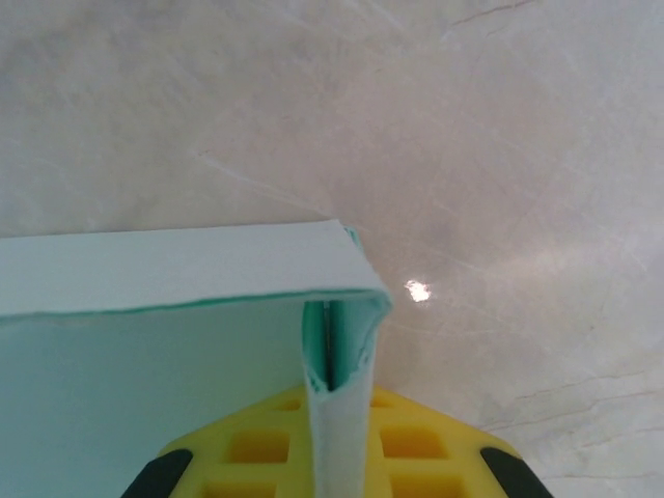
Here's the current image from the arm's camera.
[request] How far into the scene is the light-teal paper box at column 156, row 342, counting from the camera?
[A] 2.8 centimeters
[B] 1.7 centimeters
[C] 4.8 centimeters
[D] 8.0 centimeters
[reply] D
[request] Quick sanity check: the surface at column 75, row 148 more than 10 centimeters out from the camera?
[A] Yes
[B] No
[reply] B
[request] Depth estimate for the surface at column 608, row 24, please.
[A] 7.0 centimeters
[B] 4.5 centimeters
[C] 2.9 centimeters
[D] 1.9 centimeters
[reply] A
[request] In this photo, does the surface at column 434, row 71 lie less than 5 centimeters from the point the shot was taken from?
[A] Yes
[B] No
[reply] B
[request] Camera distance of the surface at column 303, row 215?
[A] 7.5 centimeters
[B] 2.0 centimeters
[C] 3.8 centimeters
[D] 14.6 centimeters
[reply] A
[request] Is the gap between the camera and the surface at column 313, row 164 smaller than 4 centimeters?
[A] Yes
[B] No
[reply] B
